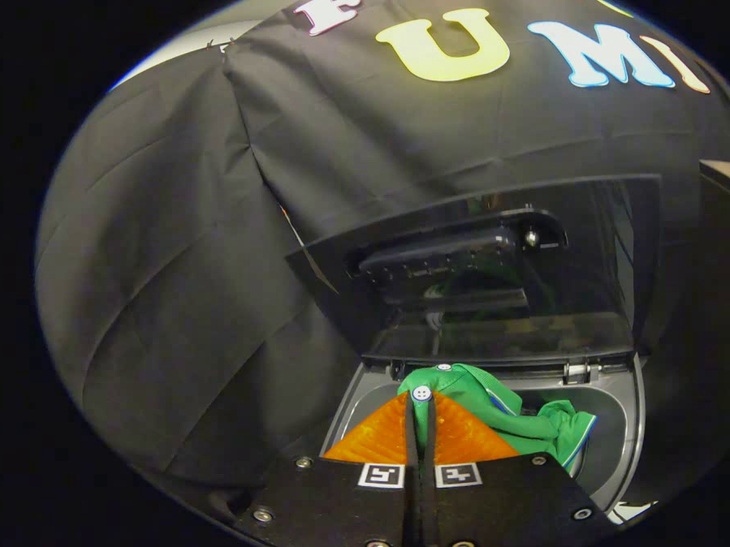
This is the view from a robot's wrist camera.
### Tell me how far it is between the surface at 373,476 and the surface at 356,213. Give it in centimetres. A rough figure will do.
69 centimetres

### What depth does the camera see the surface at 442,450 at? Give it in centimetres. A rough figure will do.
8 centimetres

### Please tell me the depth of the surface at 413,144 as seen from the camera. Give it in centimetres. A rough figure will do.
58 centimetres

